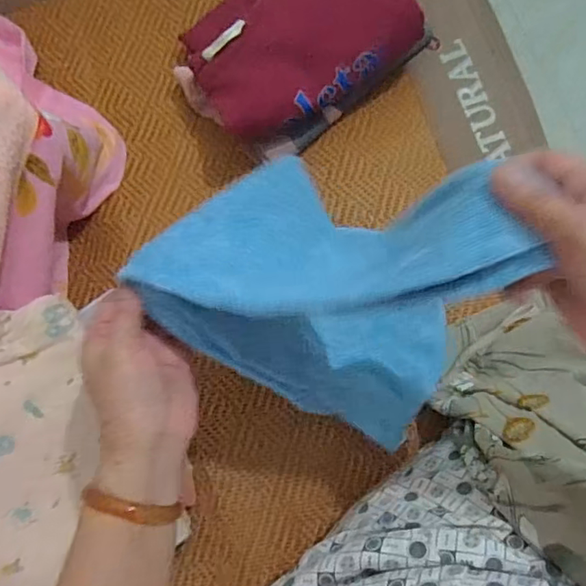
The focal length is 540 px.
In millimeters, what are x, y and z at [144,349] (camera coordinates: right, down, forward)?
(-95, 36, 365)

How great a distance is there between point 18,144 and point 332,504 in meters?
0.429

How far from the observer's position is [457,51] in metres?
0.571

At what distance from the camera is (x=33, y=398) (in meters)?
0.512

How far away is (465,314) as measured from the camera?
523 mm

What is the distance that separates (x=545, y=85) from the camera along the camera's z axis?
46.67 inches

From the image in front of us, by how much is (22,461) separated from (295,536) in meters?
0.257

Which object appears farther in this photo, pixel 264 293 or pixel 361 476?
pixel 361 476

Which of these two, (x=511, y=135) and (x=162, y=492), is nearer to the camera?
(x=162, y=492)

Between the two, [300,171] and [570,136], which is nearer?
[300,171]

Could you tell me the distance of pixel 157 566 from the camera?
1.142 ft

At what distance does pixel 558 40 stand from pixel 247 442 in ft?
3.827

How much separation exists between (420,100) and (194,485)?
0.461 metres

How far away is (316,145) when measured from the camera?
0.576 metres

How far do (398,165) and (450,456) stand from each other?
0.300 meters

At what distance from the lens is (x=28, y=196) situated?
0.500 meters

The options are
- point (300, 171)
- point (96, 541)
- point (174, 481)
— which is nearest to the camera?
point (96, 541)

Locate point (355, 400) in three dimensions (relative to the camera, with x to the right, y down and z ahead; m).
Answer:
(0.054, 0.090, 0.448)

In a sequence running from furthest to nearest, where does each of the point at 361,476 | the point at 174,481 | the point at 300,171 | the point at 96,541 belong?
1. the point at 361,476
2. the point at 300,171
3. the point at 174,481
4. the point at 96,541

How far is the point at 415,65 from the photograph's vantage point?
575 millimetres

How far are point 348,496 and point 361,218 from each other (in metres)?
0.282

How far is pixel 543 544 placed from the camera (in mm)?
363

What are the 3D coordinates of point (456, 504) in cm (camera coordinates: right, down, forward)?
(12.6, 16.1, 40.2)
